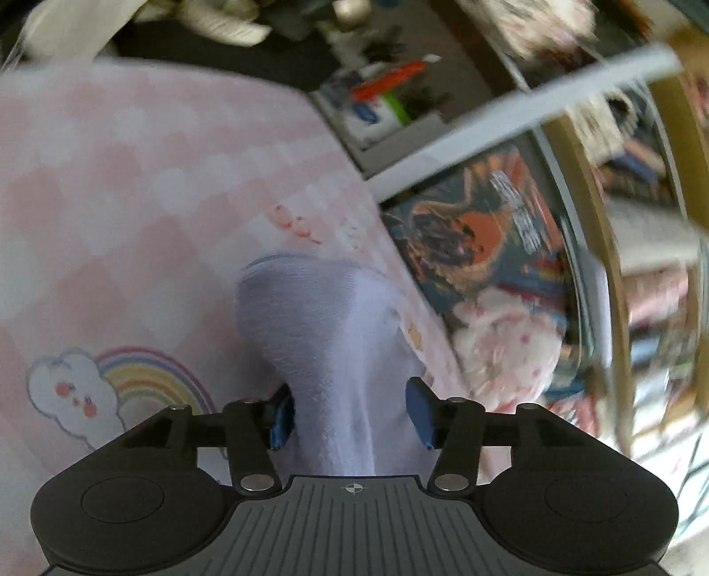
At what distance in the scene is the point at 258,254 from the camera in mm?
198

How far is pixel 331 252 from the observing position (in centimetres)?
28.4

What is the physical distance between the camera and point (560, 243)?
1.379 ft

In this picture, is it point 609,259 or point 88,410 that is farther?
point 609,259

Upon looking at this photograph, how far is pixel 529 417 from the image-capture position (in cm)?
8.1

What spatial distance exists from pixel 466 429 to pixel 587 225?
1.884 feet

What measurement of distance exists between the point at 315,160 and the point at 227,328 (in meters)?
0.25

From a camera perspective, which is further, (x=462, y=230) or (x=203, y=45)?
(x=462, y=230)

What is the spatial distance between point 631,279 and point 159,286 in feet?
2.20

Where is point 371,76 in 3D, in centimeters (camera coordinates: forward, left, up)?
(50.6, -2.9, 42.5)

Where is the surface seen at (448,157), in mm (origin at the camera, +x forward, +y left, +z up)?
(418, -129, 209)

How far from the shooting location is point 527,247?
0.43m

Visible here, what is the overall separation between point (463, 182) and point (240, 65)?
325 millimetres

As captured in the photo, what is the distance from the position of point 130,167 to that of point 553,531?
20.6 centimetres

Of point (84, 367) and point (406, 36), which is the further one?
point (406, 36)

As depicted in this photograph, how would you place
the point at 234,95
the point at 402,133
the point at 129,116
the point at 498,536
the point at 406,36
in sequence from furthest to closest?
the point at 406,36 → the point at 402,133 → the point at 234,95 → the point at 129,116 → the point at 498,536

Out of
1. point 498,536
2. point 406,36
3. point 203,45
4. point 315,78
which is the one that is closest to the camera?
point 498,536

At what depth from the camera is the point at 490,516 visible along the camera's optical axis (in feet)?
0.16

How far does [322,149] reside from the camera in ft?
1.21

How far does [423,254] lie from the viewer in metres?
0.45

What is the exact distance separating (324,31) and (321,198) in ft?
1.02

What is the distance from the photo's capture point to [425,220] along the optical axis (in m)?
0.44

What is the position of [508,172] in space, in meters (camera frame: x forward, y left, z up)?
(0.413, -0.219, 0.192)
